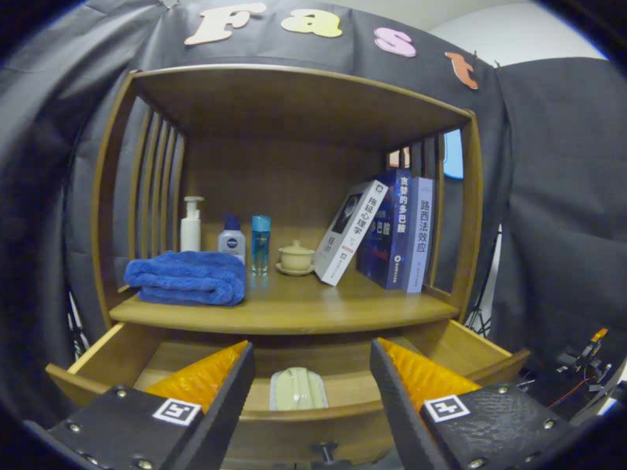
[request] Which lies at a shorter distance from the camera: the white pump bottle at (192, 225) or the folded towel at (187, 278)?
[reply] folded towel
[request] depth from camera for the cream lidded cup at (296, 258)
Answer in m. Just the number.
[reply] 0.535
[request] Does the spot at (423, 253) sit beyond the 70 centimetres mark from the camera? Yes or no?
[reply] no
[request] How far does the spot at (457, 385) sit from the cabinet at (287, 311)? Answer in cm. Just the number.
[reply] 28.6
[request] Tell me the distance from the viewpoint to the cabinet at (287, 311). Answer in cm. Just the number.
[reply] 34.3
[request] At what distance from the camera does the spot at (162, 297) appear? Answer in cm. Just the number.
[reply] 30.9
